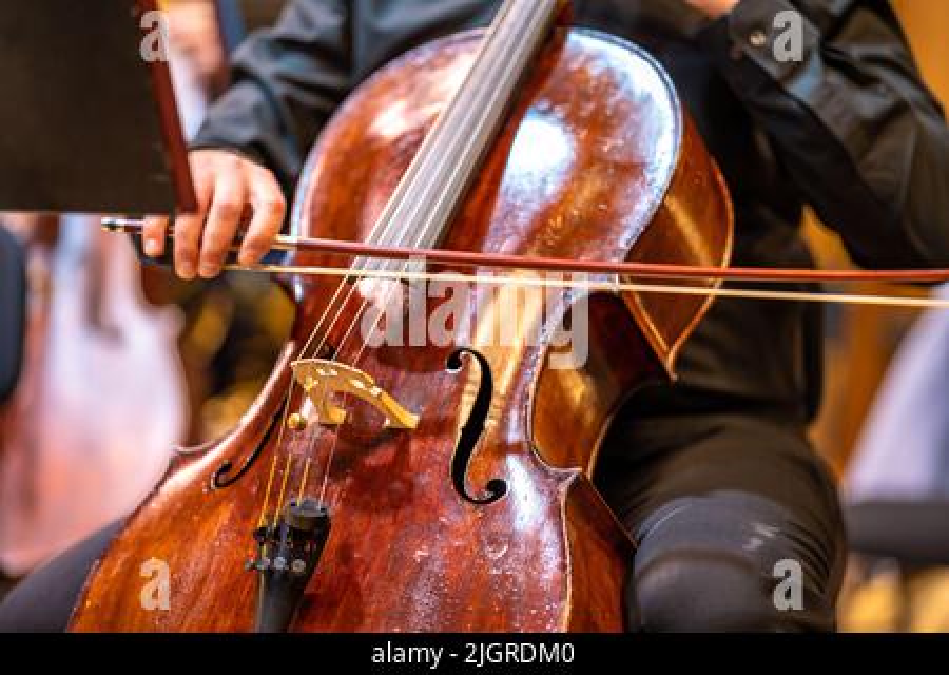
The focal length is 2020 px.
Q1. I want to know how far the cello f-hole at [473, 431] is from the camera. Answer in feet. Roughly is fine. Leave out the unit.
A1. 5

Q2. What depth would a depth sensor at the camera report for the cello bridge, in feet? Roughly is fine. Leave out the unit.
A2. 5

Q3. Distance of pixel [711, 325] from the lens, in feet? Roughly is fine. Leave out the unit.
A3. 6

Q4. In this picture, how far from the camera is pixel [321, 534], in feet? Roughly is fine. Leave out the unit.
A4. 4

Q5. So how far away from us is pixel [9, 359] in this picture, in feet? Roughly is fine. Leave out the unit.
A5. 7

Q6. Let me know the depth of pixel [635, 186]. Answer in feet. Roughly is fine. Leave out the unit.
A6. 5

